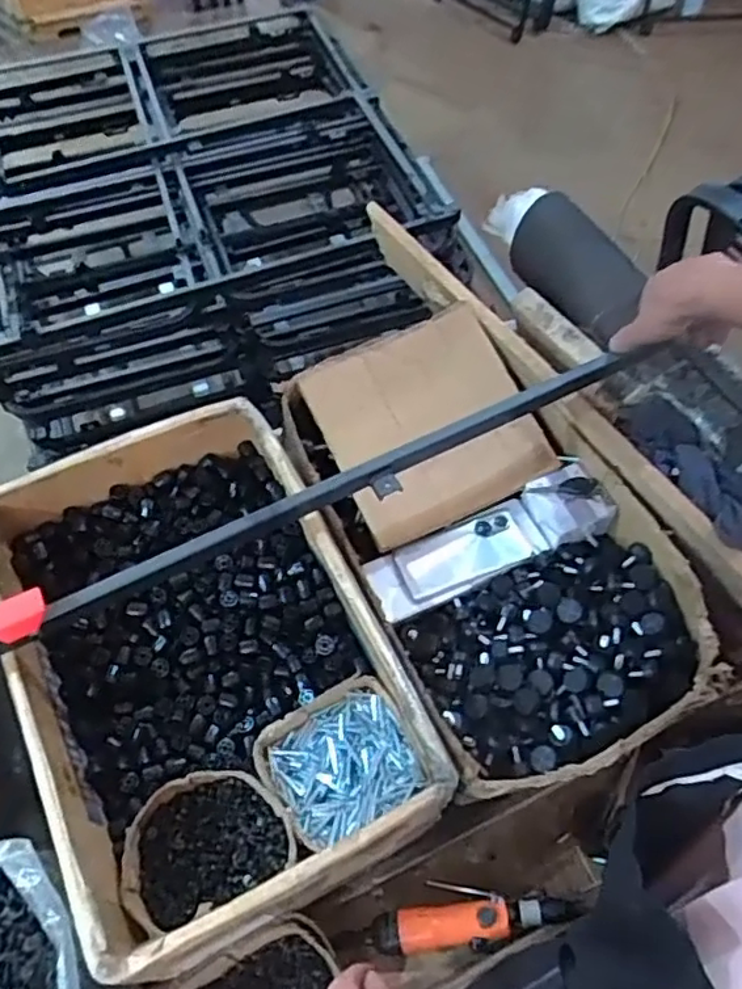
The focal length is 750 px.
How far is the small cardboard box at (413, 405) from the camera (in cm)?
95.1
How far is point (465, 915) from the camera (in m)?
0.768
